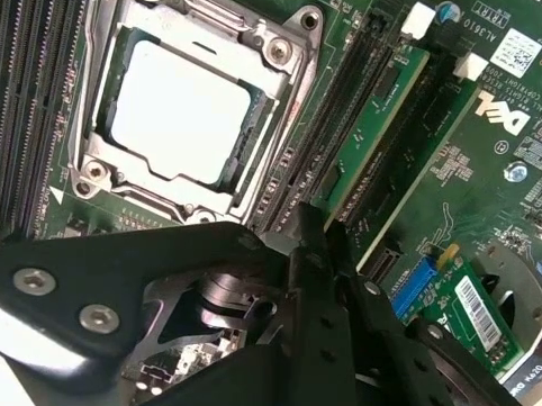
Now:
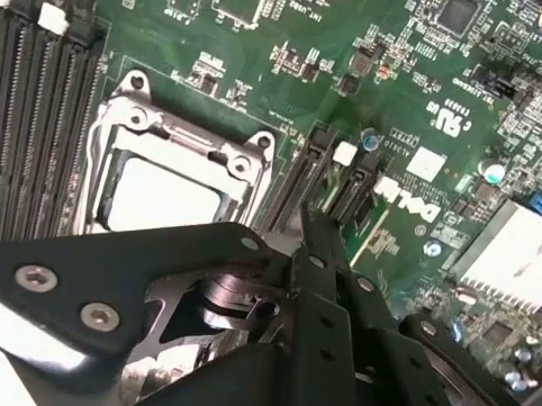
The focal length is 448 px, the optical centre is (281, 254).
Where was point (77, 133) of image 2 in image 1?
[73, 8]
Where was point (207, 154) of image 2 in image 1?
[237, 35]
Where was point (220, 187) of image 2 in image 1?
[253, 81]
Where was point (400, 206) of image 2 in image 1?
[478, 113]
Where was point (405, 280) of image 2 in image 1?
[477, 216]
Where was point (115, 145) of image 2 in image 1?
[121, 24]
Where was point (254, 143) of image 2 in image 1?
[297, 22]
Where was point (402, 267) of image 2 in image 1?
[474, 198]
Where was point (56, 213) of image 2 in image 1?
[48, 122]
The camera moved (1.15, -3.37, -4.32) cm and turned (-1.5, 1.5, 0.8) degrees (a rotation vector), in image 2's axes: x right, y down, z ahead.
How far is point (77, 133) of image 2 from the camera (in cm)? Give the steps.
In image 1: (73, 8)
Lens distortion: small
With the camera's turn undone = (73, 8) rotated by (1.5, -1.5, -0.8) degrees = (52, -8)
Disparity in y = -8 − 133 = -141 px
Pixels from centre = -8 − 254 = -262 px
Depth = (focal length × move down − pixels from centre × move ahead) ÷ disparity = (448 × (-3.37) − (-262) × (-4.32)) ÷ (-141) = (-1509.76 − 1131.84) ÷ (-141) = -2641.6 ÷ (-141) = 18.7 cm
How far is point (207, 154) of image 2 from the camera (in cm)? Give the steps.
In image 1: (237, 35)
Lens distortion: small
With the camera's turn undone = (237, 35) rotated by (1.5, -1.5, -0.8) degrees = (221, 20)
Disparity in y = 20 − 154 = -134 px
Pixels from centre = 20 − 254 = -234 px
Depth = (focal length × move down − pixels from centre × move ahead) ÷ disparity = (448 × (-3.37) − (-234) × (-4.32)) ÷ (-134) = (-1509.76 − 1010.88) ÷ (-134) = -2520.64 ÷ (-134) = 18.8 cm
